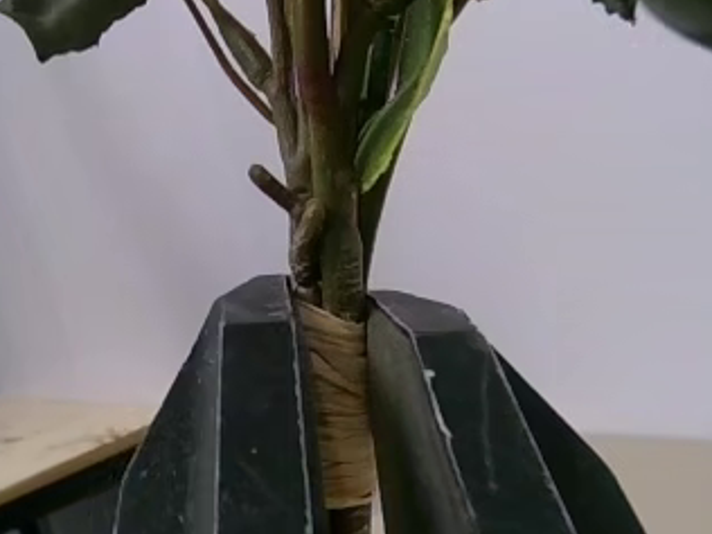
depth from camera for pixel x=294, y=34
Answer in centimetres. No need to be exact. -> 9
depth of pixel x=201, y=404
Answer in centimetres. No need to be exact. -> 7
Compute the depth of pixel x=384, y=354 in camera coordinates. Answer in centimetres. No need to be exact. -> 9
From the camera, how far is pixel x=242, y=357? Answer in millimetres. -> 77
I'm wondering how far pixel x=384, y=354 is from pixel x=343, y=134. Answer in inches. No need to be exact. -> 1
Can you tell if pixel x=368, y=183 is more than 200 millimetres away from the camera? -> No
